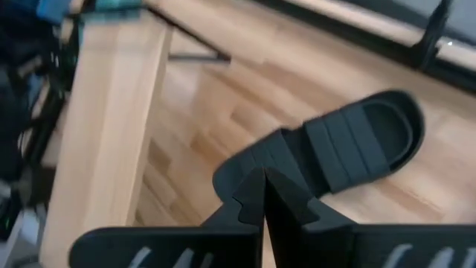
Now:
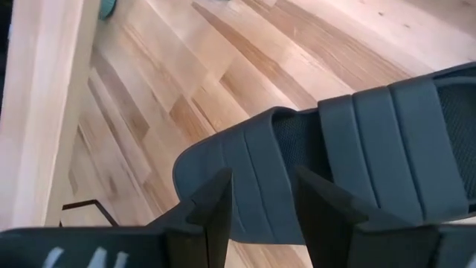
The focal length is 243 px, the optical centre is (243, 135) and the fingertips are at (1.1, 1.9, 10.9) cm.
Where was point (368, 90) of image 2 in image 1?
[330, 112]
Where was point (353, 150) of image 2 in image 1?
[328, 147]
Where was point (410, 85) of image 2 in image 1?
[350, 107]
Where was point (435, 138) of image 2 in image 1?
[367, 134]
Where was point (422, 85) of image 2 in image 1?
[356, 107]
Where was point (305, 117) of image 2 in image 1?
[296, 132]
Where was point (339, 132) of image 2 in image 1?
[319, 139]
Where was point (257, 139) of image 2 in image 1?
[276, 147]
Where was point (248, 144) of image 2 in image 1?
[270, 151]
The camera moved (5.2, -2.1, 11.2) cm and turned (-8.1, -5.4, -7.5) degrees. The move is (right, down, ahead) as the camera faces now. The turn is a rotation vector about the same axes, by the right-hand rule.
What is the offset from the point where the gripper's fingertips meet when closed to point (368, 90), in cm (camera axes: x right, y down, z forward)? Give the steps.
Match in image 1: (330, 112)
Lens distortion: small
Corrected for the turn = (330, 112) rotated by (8.1, 5.4, 7.5) degrees = (364, 89)
Disparity in x = 364 - 368 = -4 px, too small to triangulate
Depth ≈ 15.6 cm
Right of the camera = (x - centre x) * depth / focal length = (368 - 243) * 15.6 / 243 = 8.0 cm
Down from the camera = (y - centre y) * depth / focal length = (90 - 135) * 15.6 / 243 = -2.9 cm
Offset = (right, down, depth) - fingertips = (8.0, -2.9, 15.6) - (1.1, 1.9, 10.9) = (6.9, -4.8, 4.7) cm
Between the fingers? no
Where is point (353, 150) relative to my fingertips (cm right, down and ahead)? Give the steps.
Match in image 1: (328, 147)
Lens distortion: small, but the point shifts too little to triangulate reliably
Depth ≈ 15.2 cm
Right of the camera = (x - centre x) * depth / focal length = (353 - 243) * 15.2 / 243 = 6.9 cm
Down from the camera = (y - centre y) * depth / focal length = (150 - 135) * 15.2 / 243 = 0.9 cm
Offset = (right, down, depth) - fingertips = (6.9, 0.9, 15.2) - (1.1, 1.9, 10.9) = (5.8, -1.0, 4.3) cm
Between the fingers? no
